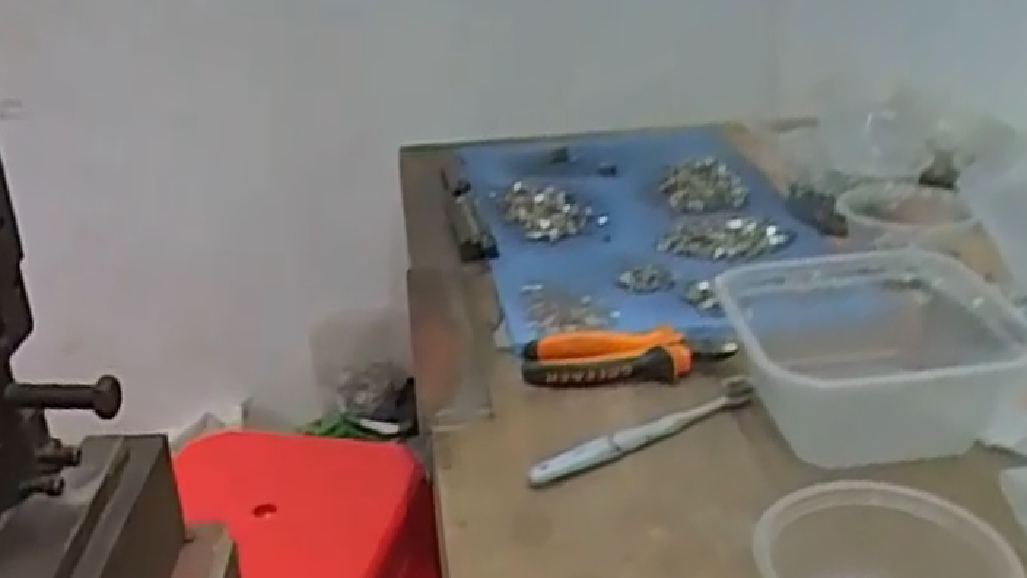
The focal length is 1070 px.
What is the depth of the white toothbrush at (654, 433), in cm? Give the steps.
Edges: (527, 480), (750, 385)
Physical size parallel to the image plane ≈ 15.9 cm
Apparent size = √((750 - 527)² + (480 - 385)²) = 242 px
Depth = focal length × physical size / apparent size = 1070 × 15.9 / 242 = 70.3 cm
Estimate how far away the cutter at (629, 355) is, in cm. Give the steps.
Edges: (522, 360), (737, 350)
Physical size parallel to the image plane ≈ 15.7 cm
Apparent size = √((737 - 522)² + (360 - 350)²) = 215 px
Depth = focal length × physical size / apparent size = 1070 × 15.7 / 215 = 78.1 cm
